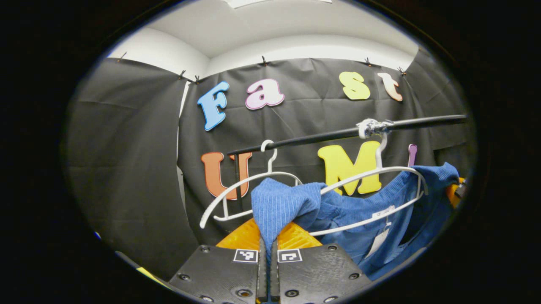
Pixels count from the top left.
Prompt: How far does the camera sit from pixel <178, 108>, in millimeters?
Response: 666

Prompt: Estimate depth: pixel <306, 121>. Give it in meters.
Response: 0.576

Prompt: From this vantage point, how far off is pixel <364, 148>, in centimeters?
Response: 50.5

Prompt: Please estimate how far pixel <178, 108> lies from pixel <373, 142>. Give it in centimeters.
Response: 110.5

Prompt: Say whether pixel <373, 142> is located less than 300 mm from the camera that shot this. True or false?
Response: False

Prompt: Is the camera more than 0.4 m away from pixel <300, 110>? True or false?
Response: True

